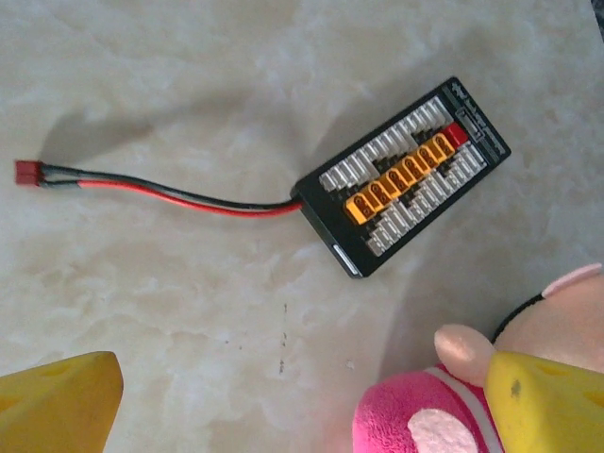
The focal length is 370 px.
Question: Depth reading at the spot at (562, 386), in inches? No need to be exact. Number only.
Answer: 3

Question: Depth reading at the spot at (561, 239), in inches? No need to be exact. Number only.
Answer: 11

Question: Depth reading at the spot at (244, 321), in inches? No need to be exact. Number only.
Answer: 8

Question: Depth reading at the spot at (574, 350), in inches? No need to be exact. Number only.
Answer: 7

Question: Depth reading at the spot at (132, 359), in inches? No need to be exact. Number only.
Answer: 7

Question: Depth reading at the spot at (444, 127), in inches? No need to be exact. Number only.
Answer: 10

